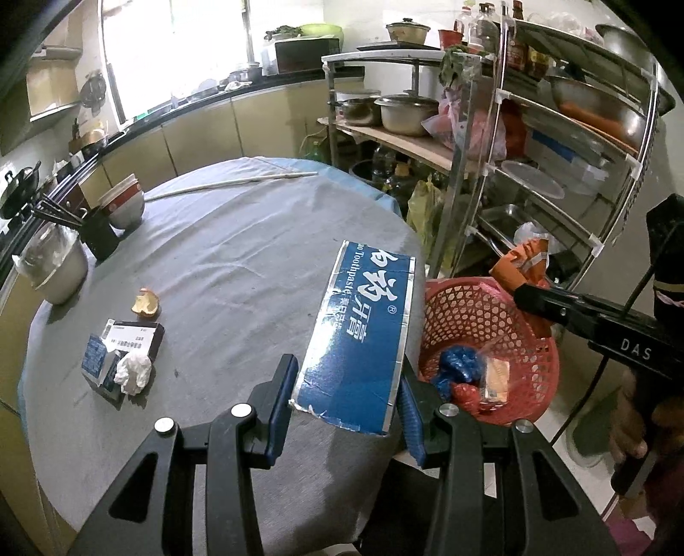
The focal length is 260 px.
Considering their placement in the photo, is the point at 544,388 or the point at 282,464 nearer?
the point at 282,464

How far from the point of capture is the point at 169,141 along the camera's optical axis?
42.21 inches

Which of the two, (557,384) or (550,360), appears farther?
(550,360)

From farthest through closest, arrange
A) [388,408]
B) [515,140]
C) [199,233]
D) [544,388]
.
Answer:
[515,140] → [199,233] → [544,388] → [388,408]

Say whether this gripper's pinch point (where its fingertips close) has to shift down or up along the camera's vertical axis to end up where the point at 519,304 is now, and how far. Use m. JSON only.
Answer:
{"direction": "up", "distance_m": 0.027}

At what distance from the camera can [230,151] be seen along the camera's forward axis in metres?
1.306

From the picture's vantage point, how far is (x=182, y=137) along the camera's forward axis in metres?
1.100

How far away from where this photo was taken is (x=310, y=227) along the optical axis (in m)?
0.391

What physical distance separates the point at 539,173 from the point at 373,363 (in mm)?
704

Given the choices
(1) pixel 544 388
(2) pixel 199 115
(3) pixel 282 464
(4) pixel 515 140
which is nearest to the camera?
(3) pixel 282 464

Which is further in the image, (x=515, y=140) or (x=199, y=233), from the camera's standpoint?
(x=515, y=140)

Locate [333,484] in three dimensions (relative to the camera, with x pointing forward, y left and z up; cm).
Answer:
(17.8, 0.7, -16.0)

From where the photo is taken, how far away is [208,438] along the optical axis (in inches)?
2.63

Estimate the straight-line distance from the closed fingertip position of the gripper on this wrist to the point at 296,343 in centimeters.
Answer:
14.4

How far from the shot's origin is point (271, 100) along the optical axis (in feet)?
3.944

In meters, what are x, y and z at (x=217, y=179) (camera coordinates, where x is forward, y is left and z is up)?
(0.554, 0.305, 0.281)

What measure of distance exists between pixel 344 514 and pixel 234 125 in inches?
66.49

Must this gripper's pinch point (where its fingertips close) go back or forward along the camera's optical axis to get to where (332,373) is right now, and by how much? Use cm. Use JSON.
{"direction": "back", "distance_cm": 3.2}

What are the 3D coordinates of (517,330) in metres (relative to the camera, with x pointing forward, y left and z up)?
(0.366, -0.294, -0.062)

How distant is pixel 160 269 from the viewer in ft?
1.178

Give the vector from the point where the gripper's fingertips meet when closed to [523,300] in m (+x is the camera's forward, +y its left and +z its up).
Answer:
(0.018, -0.124, 0.030)

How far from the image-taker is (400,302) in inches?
4.69

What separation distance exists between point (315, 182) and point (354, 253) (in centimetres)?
39.0

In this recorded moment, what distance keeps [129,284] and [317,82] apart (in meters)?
1.568

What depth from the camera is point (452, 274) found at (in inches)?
31.03

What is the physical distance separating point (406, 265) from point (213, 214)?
0.438 m

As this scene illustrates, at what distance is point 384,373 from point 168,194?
712 mm
